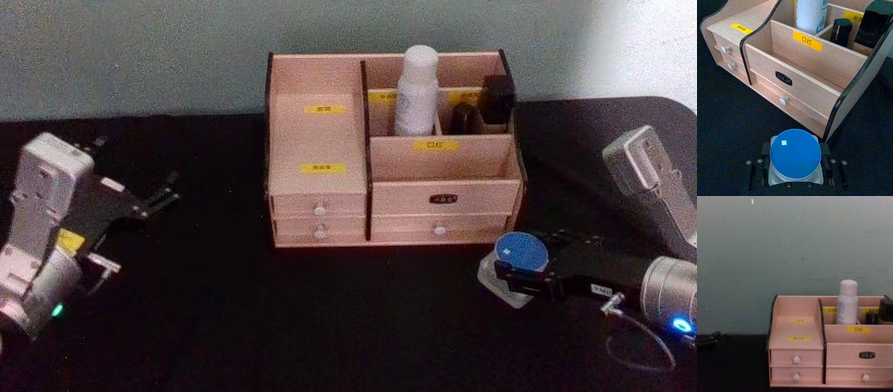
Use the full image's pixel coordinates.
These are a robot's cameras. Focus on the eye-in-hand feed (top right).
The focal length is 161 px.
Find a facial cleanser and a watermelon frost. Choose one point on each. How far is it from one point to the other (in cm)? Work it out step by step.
Facial cleanser: at (810, 14), depth ≈ 21.5 cm
Watermelon frost: at (795, 152), depth ≈ 14.3 cm
Difference in the image plane ≈ 16.3 cm
Depth difference = 21.5 − 14.3 = 7.2 cm
Total distance = √(difference in the image plane² + depth difference²) = √(16.3² + 7.2²) = 17.8 cm
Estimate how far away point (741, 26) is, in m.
0.28
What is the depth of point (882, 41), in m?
0.17
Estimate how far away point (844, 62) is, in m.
0.21
